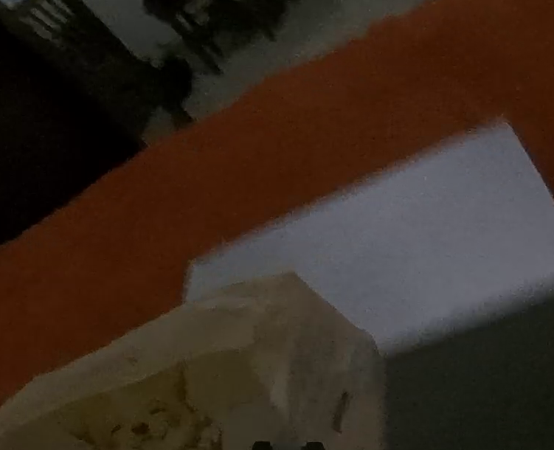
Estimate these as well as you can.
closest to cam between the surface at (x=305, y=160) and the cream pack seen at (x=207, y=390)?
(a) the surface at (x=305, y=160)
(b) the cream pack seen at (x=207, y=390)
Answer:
b
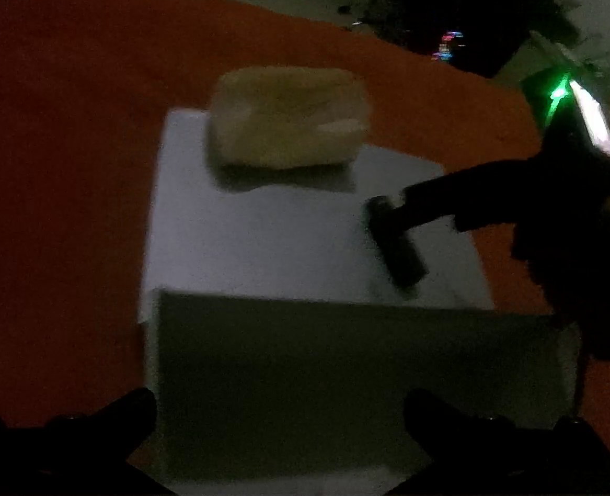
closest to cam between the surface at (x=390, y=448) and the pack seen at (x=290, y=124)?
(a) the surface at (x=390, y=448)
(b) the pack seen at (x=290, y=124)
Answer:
a
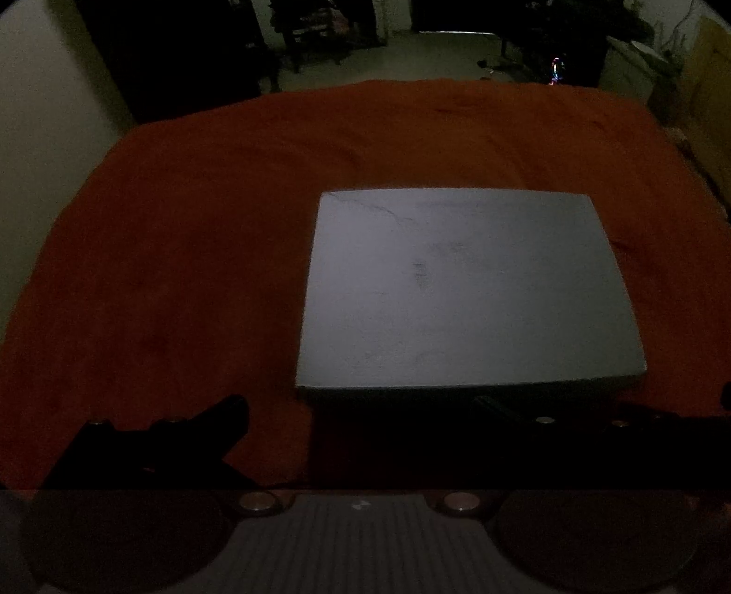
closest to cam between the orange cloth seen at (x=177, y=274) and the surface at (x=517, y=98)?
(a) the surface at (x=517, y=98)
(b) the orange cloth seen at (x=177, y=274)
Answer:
b
